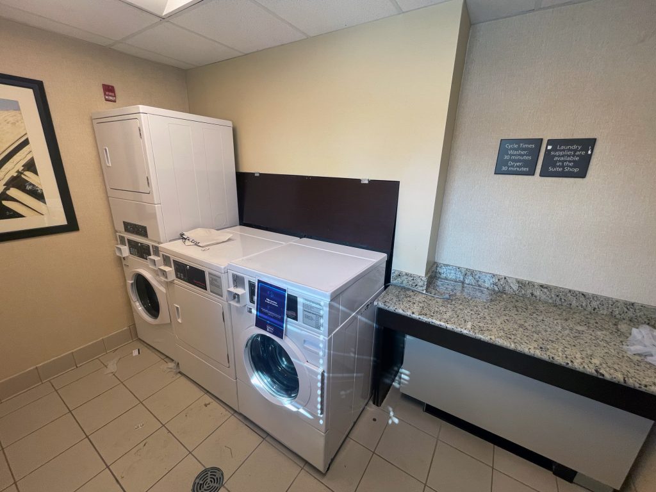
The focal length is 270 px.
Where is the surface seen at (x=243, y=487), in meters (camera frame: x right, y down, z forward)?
(-0.42, 1.20, 1.34)

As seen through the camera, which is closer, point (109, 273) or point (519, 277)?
point (519, 277)

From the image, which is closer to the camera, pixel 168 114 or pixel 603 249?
pixel 603 249

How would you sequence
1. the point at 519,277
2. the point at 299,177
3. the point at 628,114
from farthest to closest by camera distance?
the point at 299,177 → the point at 519,277 → the point at 628,114

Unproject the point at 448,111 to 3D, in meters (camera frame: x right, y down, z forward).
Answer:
(0.63, -0.71, 1.41)

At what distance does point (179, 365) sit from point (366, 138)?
209cm

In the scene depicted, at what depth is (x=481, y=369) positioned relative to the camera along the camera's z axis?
145 cm

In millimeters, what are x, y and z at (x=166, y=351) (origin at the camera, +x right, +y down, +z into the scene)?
(-1275, 831, 2119)

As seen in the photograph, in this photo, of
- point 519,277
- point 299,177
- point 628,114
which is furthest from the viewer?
point 299,177

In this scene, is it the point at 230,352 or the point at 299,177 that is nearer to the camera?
the point at 230,352

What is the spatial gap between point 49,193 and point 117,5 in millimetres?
1246

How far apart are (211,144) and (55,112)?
950 mm

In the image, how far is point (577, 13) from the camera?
1280 millimetres

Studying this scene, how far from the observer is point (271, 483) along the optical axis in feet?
4.45

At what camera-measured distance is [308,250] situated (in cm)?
173

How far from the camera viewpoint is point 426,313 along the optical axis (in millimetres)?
1432

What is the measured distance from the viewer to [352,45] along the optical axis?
1.59 m

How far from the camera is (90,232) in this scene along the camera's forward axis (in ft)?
6.61

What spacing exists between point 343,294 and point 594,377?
1.06m

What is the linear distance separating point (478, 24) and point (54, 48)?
2.58 metres

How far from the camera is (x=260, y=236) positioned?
6.72 feet

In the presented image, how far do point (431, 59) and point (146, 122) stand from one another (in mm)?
1658

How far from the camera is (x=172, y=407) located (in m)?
1.76
